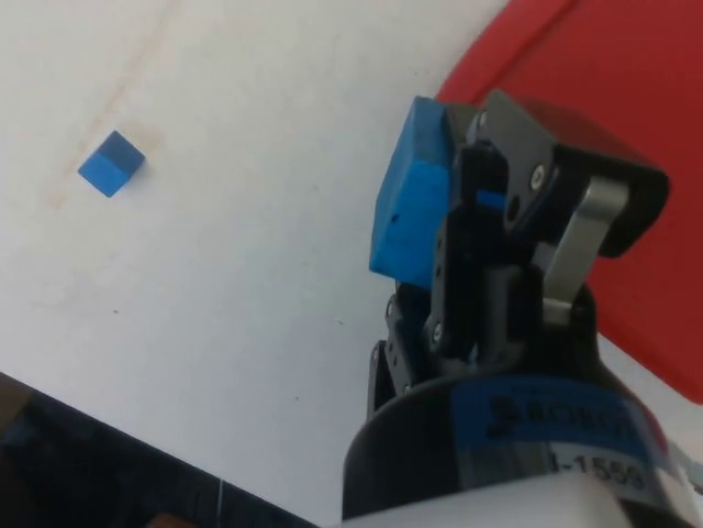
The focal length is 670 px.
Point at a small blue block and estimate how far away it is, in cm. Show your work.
Pixel: (110, 163)
Edge pixels: (93, 185), (131, 144)
Size in the image = √((131 - 93)² + (185 - 144)²) = 56 px
Real size ≈ 4.0 cm
Distance from the camera = focal length × real size / size in the image = 670 × 4.0 / 56 = 47.9 cm
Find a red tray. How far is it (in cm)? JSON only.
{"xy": [626, 99], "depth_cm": 41.8}
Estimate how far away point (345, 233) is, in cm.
51.5
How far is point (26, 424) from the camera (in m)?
1.59
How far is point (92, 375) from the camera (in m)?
0.66
